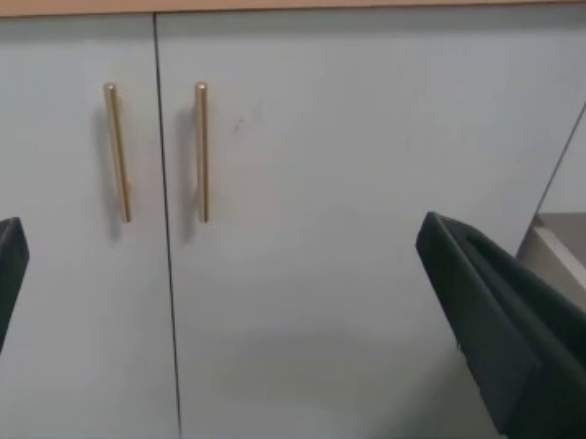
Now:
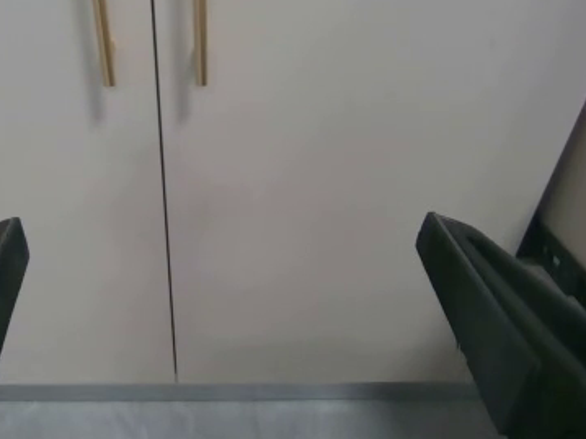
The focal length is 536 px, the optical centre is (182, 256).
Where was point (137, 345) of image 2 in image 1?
[146, 408]
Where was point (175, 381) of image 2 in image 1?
[179, 436]
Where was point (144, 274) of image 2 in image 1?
[153, 353]
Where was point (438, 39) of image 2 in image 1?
[405, 180]
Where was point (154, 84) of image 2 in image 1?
[163, 212]
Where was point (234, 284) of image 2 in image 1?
[231, 361]
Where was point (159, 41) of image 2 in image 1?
[167, 181]
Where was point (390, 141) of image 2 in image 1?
[366, 253]
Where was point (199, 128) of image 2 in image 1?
[202, 244]
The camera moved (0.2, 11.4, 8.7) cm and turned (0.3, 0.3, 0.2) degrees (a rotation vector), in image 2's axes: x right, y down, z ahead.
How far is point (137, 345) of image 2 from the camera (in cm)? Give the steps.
In image 1: (146, 408)
Lens distortion: small
With the camera's turn undone = (146, 408) rotated by (-0.3, -0.3, -0.2) degrees = (144, 411)
Shift in y = 411 - 345 = 66 px
Pixels from centre = 411 - 256 = 155 px
Depth = (focal length * move down - pixels from centre * move ahead) / shift = (536 * 11.4 - 155 * 8.7) / 66 = (6110.4 - 1348.5) / 66 = 4761.9 / 66 = 72.1 cm
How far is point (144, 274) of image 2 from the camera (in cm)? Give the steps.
In image 1: (153, 353)
Lens distortion: small
With the camera's turn undone = (153, 353) rotated by (-0.3, -0.3, -0.2) degrees = (150, 356)
Shift in y = 356 - 274 = 82 px
Pixels from centre = 356 - 256 = 100 px
Depth = (focal length * move down - pixels from centre * move ahead) / shift = (536 * 11.4 - 100 * 8.7) / 82 = (6110.4 - 870) / 82 = 5240.4 / 82 = 63.9 cm
